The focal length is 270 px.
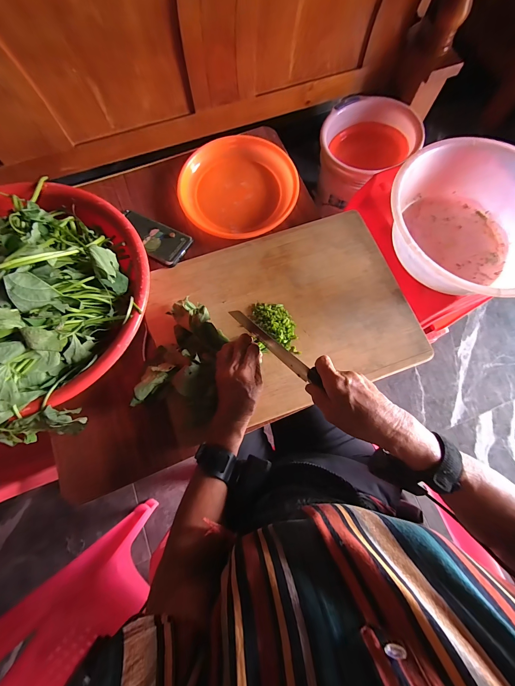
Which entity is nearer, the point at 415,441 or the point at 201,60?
the point at 415,441

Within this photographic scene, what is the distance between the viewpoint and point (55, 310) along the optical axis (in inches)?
13.15

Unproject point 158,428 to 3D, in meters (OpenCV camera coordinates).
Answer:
(-0.157, 0.137, 0.432)

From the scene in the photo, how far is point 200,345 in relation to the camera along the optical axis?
0.440 metres

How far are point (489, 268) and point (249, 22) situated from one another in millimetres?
764

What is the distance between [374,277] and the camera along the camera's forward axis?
0.495 meters

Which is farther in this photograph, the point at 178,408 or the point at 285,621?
the point at 178,408

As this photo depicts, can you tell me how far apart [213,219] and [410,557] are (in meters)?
0.566

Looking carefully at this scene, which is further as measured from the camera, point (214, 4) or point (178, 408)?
point (214, 4)

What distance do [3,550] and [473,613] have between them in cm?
105.1

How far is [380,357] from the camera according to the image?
44.7cm

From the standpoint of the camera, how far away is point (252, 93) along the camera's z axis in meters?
0.773

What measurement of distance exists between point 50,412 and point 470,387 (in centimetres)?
120.4

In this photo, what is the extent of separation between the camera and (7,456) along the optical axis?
58.9 centimetres

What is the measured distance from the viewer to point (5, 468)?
1.881ft

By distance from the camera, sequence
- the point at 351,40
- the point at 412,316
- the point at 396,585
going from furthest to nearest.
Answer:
the point at 351,40 > the point at 412,316 > the point at 396,585

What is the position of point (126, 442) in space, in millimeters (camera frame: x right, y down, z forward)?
(-207, 157, 431)

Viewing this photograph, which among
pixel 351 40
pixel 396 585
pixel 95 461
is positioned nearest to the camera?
pixel 396 585

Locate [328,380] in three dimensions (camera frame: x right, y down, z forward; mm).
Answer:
(87, 45, 332)

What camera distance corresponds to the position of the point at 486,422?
0.931 m

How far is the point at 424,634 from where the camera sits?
0.165 m

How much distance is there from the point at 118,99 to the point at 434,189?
76.1 cm

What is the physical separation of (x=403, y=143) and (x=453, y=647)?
3.677ft
